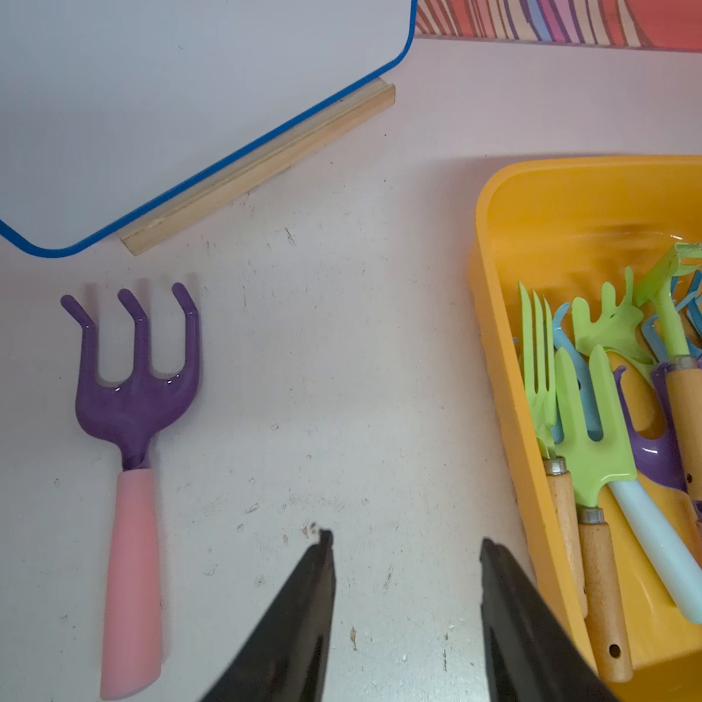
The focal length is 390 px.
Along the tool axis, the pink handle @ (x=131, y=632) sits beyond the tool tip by 5.4 centimeters.
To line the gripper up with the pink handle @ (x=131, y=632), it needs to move 13.8 centimeters to the left.
